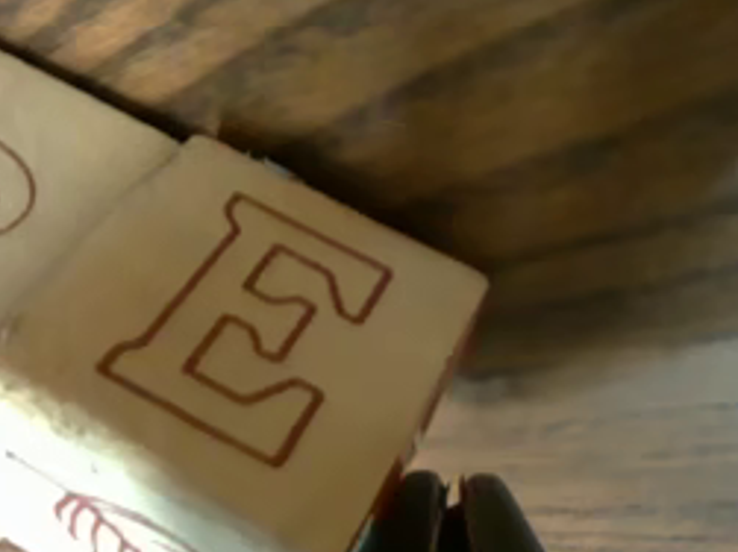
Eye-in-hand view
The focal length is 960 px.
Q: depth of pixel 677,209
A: Approx. 0.075 m.
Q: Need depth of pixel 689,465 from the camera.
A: Approx. 0.097 m.
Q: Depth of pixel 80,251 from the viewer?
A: Approx. 0.080 m.
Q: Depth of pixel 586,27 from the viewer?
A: Approx. 0.067 m.
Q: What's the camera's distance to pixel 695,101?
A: Approx. 0.067 m.
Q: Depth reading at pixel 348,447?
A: Approx. 0.074 m.
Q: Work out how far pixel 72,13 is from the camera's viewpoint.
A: Approx. 0.088 m.
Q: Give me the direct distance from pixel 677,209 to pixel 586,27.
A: Approx. 0.018 m.
